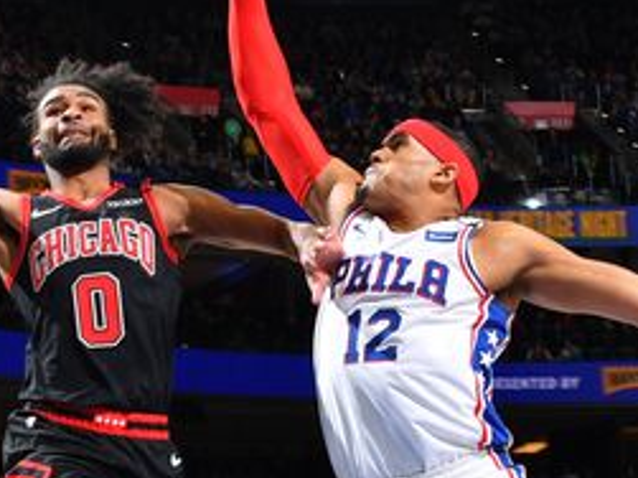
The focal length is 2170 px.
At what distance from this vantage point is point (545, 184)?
38.4 meters

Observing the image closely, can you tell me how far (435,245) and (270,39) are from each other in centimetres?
131

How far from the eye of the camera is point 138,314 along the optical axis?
749 centimetres

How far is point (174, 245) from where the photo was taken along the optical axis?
775cm

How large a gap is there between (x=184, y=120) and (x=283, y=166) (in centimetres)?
3056

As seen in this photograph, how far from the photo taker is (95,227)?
758cm

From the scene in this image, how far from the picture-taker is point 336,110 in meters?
39.9

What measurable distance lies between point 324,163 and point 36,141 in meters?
1.15

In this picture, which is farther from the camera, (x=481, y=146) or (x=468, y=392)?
(x=481, y=146)

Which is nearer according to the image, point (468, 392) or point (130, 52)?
point (468, 392)

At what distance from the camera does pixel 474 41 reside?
43118mm

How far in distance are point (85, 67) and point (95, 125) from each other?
540mm

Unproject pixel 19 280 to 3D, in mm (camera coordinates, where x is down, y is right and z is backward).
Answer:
(147, -1057, -7614)

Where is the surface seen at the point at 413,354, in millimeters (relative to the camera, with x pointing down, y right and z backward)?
(347, 282, -6511)

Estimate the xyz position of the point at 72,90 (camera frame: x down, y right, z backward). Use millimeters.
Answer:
(-535, -888, -7818)

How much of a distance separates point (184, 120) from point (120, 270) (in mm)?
30563

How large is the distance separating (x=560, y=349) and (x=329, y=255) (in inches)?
1234

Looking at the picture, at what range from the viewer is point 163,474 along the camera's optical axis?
24.5ft

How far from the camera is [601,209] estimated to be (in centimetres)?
3723

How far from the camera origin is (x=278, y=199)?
35336mm
